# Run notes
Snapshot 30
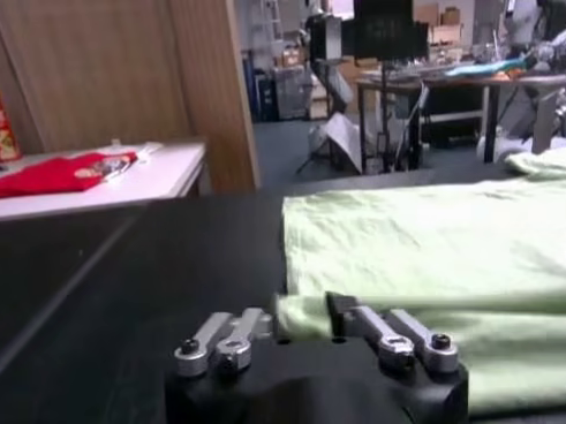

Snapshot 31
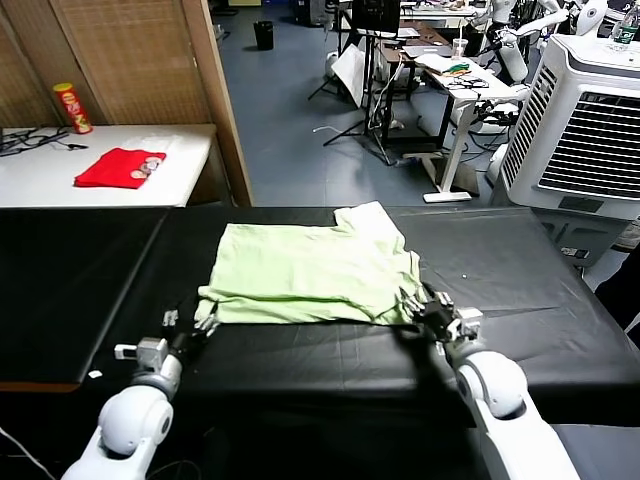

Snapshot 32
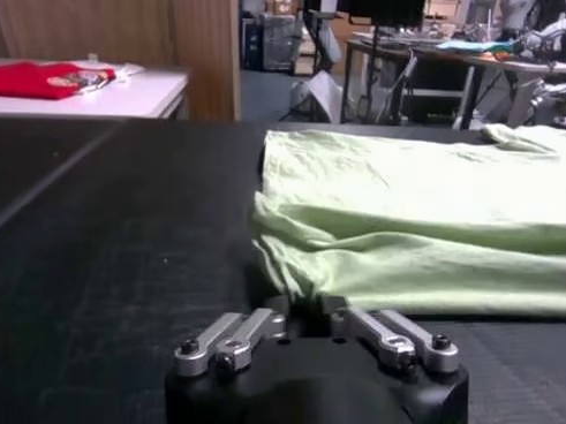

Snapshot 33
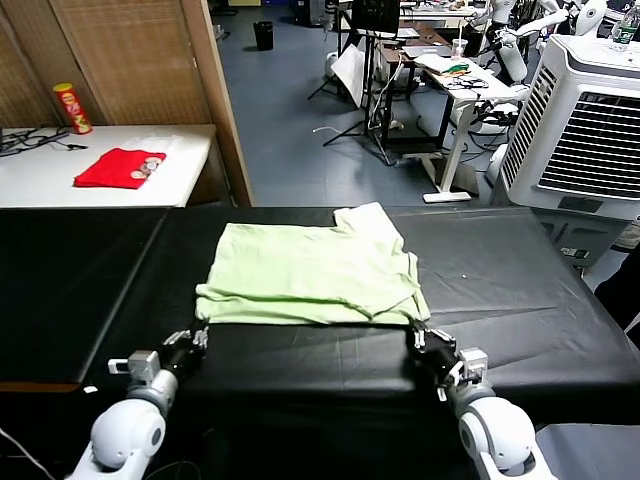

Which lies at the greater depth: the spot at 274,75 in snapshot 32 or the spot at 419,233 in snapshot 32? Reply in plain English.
Comparing the spot at 274,75 in snapshot 32 with the spot at 419,233 in snapshot 32, the object at greater depth is the spot at 274,75 in snapshot 32.
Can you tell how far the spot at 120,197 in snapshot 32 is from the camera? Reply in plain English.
The spot at 120,197 in snapshot 32 lies at roughly 0.35 m from the camera.
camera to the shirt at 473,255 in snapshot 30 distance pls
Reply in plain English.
From the lens, the shirt at 473,255 in snapshot 30 is about 0.33 m away.
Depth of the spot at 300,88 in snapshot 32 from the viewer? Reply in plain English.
The spot at 300,88 in snapshot 32 has a depth from the camera of 3.78 m.
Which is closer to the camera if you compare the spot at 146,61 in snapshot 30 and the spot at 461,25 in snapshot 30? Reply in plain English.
The spot at 146,61 in snapshot 30 and the spot at 461,25 in snapshot 30 differ in depth, and the closer of them is the spot at 146,61 in snapshot 30.
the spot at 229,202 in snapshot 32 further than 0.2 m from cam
Yes.
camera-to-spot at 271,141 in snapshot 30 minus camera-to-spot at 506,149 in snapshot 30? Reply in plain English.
Taking the spot at 506,149 in snapshot 30 as the reference, the spot at 271,141 in snapshot 30 is farther away by 2.21 m.
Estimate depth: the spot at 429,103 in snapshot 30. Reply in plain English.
The picture puts the spot at 429,103 in snapshot 30 at a depth of 3.78 m.
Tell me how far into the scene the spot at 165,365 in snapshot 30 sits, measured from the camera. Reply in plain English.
In camera coordinates, the spot at 165,365 in snapshot 30 has a depth of 0.25 m.
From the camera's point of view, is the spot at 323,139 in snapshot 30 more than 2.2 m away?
Yes.
